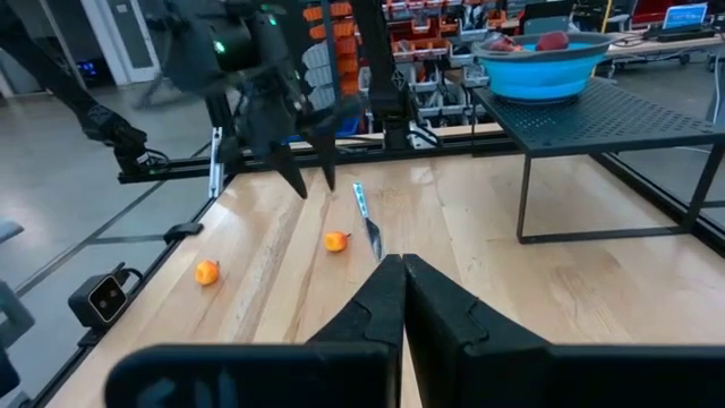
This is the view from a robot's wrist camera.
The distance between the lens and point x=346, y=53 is 2.55 metres.
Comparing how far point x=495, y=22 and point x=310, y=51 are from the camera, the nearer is point x=495, y=22.
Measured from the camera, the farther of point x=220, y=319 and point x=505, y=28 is point x=505, y=28.
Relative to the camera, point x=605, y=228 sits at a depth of 0.49 metres.
